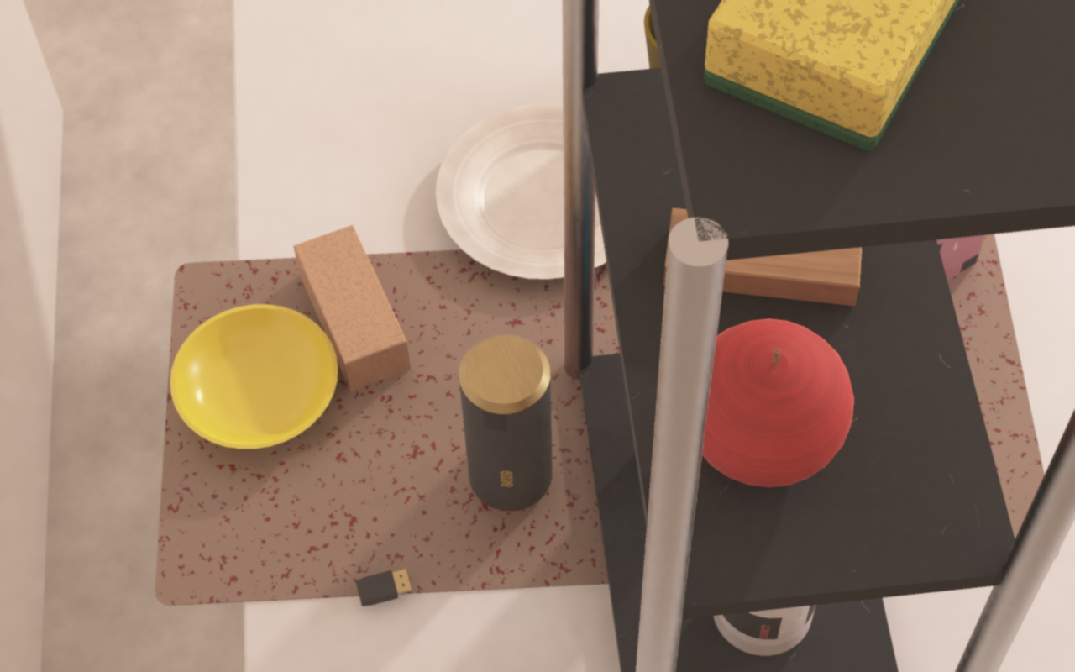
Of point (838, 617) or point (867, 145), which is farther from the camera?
point (838, 617)

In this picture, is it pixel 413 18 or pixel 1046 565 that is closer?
pixel 1046 565

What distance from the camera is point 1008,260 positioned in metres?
1.303

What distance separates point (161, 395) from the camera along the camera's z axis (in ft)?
6.480

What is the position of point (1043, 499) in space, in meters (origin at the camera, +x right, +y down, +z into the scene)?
(0.207, 0.067, 0.784)

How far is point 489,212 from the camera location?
52.14 inches

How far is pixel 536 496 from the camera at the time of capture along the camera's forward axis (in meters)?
1.199

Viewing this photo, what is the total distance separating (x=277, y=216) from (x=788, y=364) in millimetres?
586

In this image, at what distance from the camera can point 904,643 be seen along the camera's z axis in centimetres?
115.9

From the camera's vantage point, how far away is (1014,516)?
1.201 metres

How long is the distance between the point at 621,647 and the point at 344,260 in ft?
1.045

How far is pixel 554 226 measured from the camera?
51.86 inches

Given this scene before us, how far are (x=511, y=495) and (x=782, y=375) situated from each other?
1.262ft

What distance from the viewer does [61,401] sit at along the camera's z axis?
197.3cm

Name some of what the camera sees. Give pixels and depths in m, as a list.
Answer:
- plug (382, 586): 1.173 m
- can (507, 421): 1.104 m

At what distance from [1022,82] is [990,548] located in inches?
11.54

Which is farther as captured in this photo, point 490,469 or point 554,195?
point 554,195

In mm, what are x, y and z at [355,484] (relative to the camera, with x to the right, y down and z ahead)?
(-116, 94, 1220)
